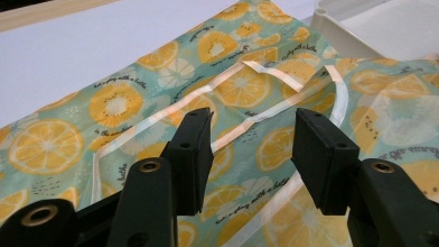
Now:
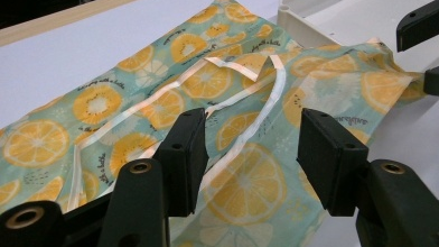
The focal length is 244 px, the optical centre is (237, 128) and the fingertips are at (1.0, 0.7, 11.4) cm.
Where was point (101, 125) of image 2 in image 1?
[120, 129]
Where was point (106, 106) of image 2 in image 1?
[126, 107]
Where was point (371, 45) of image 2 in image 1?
[429, 62]
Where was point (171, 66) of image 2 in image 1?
[198, 67]
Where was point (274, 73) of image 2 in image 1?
[328, 86]
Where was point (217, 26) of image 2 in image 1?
[249, 25]
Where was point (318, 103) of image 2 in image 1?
[393, 128]
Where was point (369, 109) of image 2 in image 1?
out of view
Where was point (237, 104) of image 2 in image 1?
[278, 117]
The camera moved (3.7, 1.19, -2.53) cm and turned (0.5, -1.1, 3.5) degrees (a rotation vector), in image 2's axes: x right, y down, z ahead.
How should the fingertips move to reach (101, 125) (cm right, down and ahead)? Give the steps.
Same point in image 1: (120, 129)
Lens distortion: small
With the camera's turn undone = (120, 129) rotated by (-0.5, 1.1, -3.5) degrees = (126, 138)
Parallax in x = 126 - 101 = 25 px
Pixels from centre = 126 - 237 = -111 px
Depth = (focal length · move right - pixels from centre · move ahead) / parallax = (244 · 3.7 - (-111) · (-2.53)) / 25 = (902.8 - 280.83) / 25 = 621.97 / 25 = 24.9 cm
Right of the camera = (x - centre x) · depth / focal length = (101 - 237) · 24.9 / 244 = -13.9 cm
Down from the camera = (y - centre y) · depth / focal length = (125 - 128) · 24.9 / 244 = -0.3 cm
Offset = (right, down, depth) - fingertips = (-13.9, -0.3, 24.9) - (1.0, 0.7, 11.4) = (-14.9, -1.0, 13.5) cm
Would closing now pinch that exact spot? no
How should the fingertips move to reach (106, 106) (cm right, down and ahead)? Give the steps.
Same point in image 1: (126, 107)
Lens distortion: small
With the camera's turn undone = (126, 107) rotated by (-0.5, 1.1, -3.5) degrees = (131, 116)
Parallax in x = 131 - 106 = 25 px
Pixels from centre = 131 - 237 = -106 px
Depth = (focal length · move right - pixels from centre · move ahead) / parallax = (244 · 3.7 - (-106) · (-2.53)) / 25 = (902.8 - 268.18) / 25 = 634.62 / 25 = 25.4 cm
Right of the camera = (x - centre x) · depth / focal length = (106 - 237) · 25.4 / 244 = -13.6 cm
Down from the camera = (y - centre y) · depth / focal length = (106 - 128) · 25.4 / 244 = -2.3 cm
Offset = (right, down, depth) - fingertips = (-13.6, -2.3, 25.4) - (1.0, 0.7, 11.4) = (-14.6, -3.0, 14.0) cm
Would closing now pinch that exact spot? no
